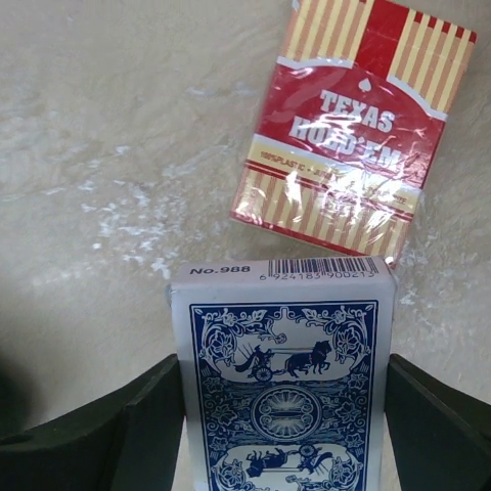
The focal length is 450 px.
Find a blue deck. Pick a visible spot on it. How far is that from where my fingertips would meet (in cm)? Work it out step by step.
Where the fingertips would meet: pixel (286, 360), depth ≈ 14.6 cm
Blue deck: pixel (281, 349), depth ≈ 12.4 cm
Ahead = object depth − fingertip depth = 12.4 − 14.6 = -2.2 cm
Right of the fingertips ≈ -0.1 cm
Down from the fingertips ≈ -0.9 cm
Straight-line distance = √(ahead² + right² + down²) = √((-2.2)² + (-0.1)² + (-0.9)²) = 2.4 cm
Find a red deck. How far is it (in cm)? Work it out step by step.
Pixel: (353, 134)
Edge pixels: (265, 95), (436, 149)
Span in the image = √((436 − 265)² + (149 − 95)²) = 179 px
Actual span ≈ 6.5 cm
Distance = focal length × actual span ÷ span in the image = 450 × 6.5 ÷ 179 = 16.3 cm
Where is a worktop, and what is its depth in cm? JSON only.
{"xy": [6, 153], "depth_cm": 17.8}
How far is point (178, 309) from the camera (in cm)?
12.1
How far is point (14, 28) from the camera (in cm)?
17.1
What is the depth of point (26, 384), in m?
0.191
